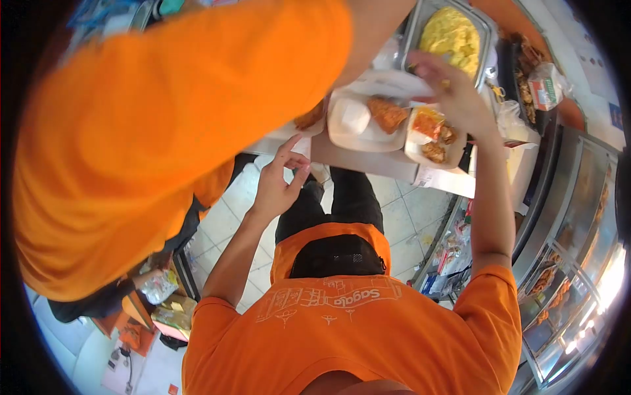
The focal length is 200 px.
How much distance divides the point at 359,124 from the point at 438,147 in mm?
239

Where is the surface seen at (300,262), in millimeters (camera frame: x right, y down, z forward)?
(-51, 148, 452)

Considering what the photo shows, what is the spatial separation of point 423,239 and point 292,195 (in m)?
1.614

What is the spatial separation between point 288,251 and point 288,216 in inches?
7.56

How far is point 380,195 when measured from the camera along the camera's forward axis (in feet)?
4.777

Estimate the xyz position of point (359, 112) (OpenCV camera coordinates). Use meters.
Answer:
(0.080, -0.187, 0.410)

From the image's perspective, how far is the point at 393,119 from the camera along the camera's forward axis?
1.355 ft

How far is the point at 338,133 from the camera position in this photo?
1.372 ft

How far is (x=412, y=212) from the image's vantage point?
1.494 metres

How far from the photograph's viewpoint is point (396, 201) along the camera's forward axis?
1.469 meters

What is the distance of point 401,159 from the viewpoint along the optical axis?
1.594 ft

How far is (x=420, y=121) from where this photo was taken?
40.8 cm

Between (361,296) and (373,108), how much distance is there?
37.2 centimetres

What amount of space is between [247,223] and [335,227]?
0.283 metres

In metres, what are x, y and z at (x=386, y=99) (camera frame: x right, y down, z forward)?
(0.155, -0.238, 0.433)

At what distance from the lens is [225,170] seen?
496 mm

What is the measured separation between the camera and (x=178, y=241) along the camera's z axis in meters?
0.395
